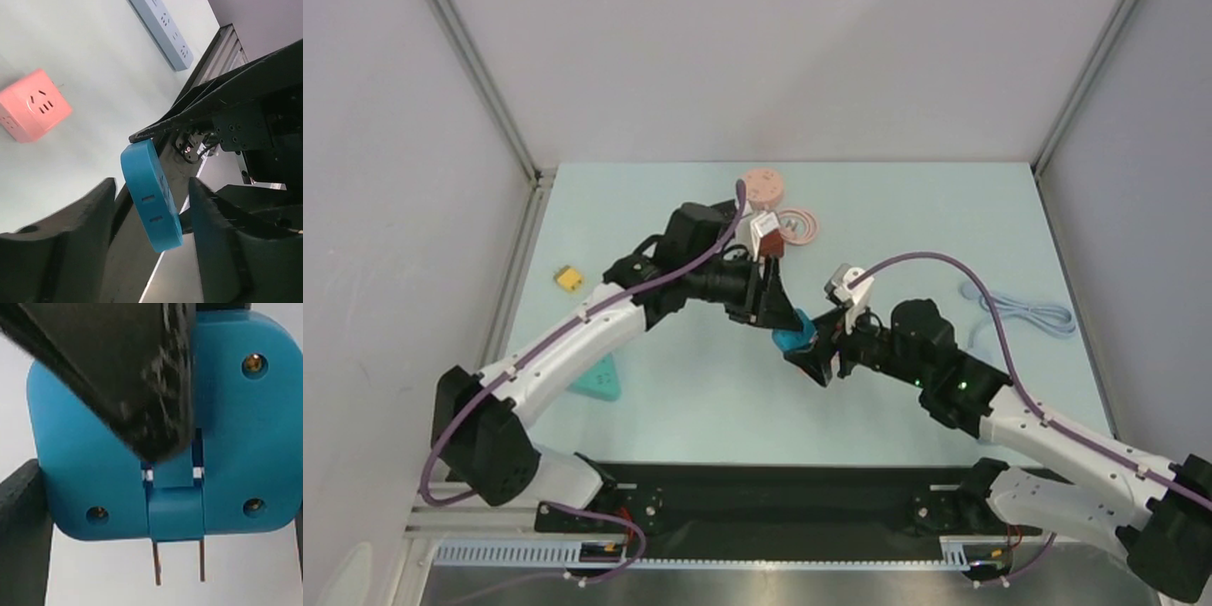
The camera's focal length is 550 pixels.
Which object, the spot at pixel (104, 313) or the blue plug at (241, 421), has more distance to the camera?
The blue plug at (241, 421)
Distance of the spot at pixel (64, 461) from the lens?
0.142 m
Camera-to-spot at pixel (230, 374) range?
0.129 m
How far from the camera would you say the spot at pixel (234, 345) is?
0.127 m
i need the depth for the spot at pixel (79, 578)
0.396 m
